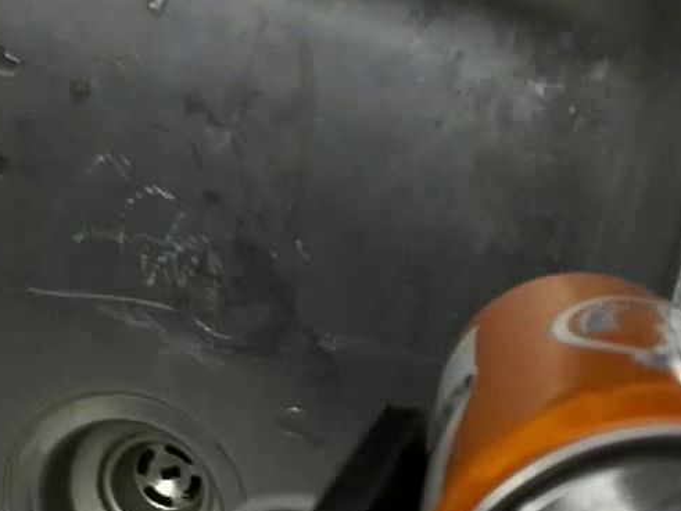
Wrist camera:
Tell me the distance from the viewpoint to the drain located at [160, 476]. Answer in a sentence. The z-distance from the camera to the drain located at [160, 476] is 470 millimetres.
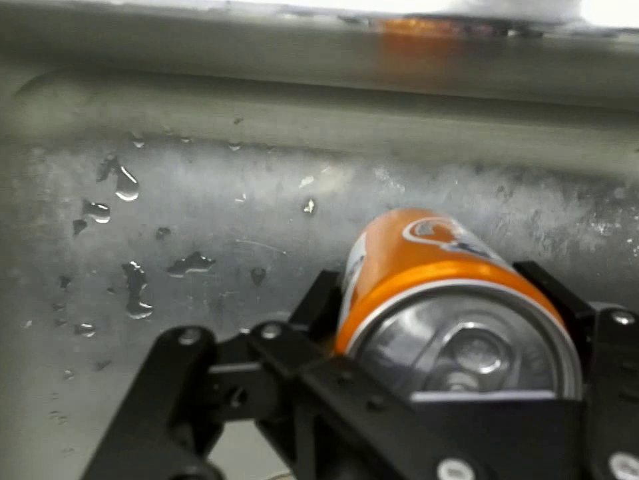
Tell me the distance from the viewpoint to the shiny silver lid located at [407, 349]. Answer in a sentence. The z-distance from the camera to the shiny silver lid located at [407, 349] is 121 millimetres.
